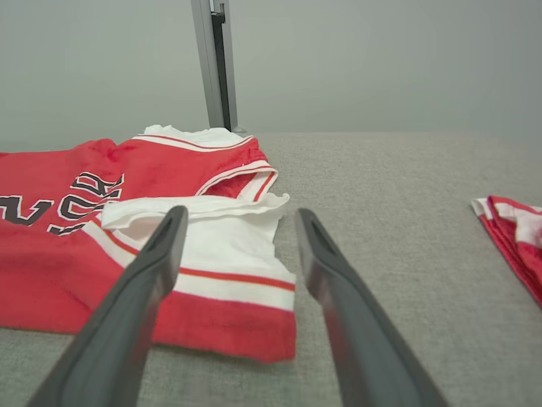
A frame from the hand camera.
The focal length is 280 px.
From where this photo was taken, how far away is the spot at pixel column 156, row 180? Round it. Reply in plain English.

The camera sees the spot at pixel column 156, row 180 at a depth of 10 inches.

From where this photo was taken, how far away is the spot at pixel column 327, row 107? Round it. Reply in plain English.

The camera sees the spot at pixel column 327, row 107 at a depth of 25 inches.

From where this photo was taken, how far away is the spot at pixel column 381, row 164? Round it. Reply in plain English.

The camera sees the spot at pixel column 381, row 164 at a depth of 12 inches.

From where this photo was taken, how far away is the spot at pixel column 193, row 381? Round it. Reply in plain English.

The camera sees the spot at pixel column 193, row 381 at a depth of 5 inches.

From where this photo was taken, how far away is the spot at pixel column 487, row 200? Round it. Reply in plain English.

The camera sees the spot at pixel column 487, row 200 at a depth of 9 inches.

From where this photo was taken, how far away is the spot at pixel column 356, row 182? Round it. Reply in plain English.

The camera sees the spot at pixel column 356, row 182 at a depth of 10 inches.

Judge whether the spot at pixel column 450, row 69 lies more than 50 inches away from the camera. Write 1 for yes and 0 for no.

0

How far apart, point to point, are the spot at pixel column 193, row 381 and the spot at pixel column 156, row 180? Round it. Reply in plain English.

The straight-line distance between the spot at pixel column 193, row 381 and the spot at pixel column 156, row 180 is 7 inches.

